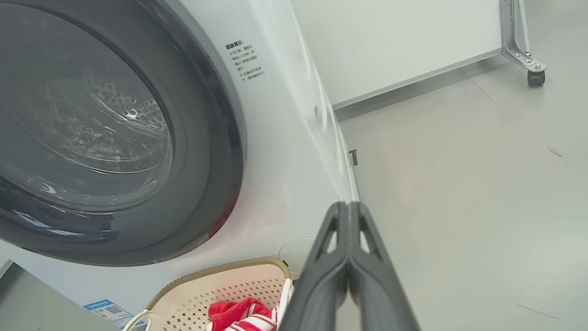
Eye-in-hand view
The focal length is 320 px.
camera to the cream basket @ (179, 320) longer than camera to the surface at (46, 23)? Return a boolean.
true
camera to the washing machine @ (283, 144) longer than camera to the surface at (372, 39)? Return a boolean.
false
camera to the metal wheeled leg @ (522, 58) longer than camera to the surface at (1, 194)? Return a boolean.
true
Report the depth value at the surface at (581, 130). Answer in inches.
25.9 inches
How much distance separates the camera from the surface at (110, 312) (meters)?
0.688 meters
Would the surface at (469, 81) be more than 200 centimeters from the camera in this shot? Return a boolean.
false
